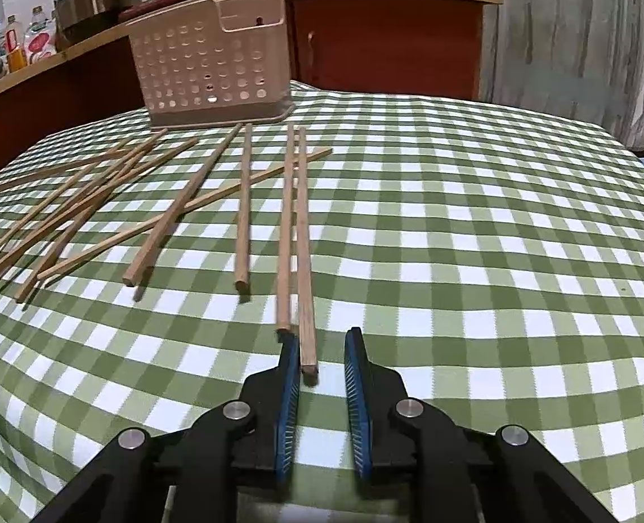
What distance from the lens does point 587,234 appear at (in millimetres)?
174

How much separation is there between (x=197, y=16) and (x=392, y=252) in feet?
0.976

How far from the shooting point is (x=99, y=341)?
0.138 m

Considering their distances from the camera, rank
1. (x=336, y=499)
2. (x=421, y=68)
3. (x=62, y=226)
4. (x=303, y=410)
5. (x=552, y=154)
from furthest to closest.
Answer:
(x=421, y=68) → (x=552, y=154) → (x=62, y=226) → (x=303, y=410) → (x=336, y=499)

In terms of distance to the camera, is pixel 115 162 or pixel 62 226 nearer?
pixel 62 226

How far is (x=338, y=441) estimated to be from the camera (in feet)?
0.337

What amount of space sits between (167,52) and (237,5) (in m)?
0.093

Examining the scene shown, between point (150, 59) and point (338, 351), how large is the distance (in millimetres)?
372

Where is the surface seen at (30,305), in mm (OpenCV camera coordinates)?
(-182, 28, 158)

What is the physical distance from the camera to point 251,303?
15.2 cm

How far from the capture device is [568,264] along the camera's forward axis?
0.510 ft

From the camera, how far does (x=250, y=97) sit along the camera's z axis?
320 mm

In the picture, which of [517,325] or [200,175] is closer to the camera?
[517,325]

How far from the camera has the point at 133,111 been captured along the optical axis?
47.7 cm

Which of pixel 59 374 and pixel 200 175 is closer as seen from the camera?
pixel 59 374

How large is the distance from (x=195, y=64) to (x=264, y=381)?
33.9 cm

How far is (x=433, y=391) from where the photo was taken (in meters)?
0.114

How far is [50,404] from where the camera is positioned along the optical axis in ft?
0.357

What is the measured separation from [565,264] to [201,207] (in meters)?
0.226

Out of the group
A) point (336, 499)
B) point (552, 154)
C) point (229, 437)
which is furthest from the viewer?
point (552, 154)

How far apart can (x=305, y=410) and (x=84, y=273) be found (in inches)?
6.29

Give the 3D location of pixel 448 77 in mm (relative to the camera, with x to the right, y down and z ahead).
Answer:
(249, -362, 579)

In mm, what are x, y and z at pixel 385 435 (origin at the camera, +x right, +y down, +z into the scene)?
(14, 39, 70)
